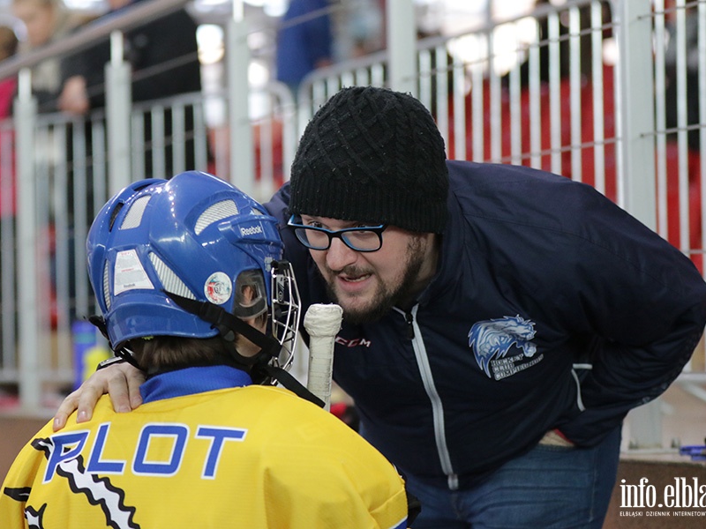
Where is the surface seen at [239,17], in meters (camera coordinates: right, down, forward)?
(-0.46, -1.01, 8.50)

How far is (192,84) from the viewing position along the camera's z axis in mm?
10234

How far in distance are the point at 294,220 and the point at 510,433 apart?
2.61ft

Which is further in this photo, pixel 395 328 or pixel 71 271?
pixel 71 271

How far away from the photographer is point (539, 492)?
5.03 meters

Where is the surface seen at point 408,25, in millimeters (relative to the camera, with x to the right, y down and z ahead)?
(192, -834, 7224)

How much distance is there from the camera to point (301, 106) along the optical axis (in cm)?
878

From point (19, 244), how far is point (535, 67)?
4.08 metres

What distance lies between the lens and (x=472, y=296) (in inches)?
186

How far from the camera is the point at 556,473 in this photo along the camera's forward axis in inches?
200

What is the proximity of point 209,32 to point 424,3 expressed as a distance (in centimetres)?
182

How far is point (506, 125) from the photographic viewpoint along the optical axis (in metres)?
7.38

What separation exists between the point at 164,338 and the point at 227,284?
154 millimetres

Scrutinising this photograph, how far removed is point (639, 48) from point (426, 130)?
174 cm

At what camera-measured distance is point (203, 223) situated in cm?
386

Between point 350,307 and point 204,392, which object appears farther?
point 350,307

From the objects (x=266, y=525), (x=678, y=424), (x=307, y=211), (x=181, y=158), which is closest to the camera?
(x=266, y=525)

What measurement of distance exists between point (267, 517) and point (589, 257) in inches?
55.8

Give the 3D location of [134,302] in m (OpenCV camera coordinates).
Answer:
(-0.40, 0.07, 3.76)

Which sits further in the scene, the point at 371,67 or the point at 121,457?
the point at 371,67

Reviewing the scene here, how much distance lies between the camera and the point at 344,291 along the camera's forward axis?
4563mm

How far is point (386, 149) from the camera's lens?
14.5 ft

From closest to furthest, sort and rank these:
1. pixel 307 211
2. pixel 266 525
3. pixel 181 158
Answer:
pixel 266 525
pixel 307 211
pixel 181 158
